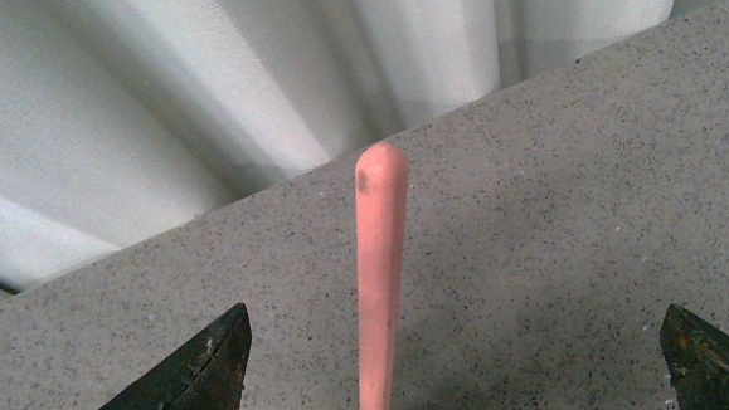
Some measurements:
Where's the slim pink chopstick at pixel (382, 167) relative to the claw, left or right? -> left
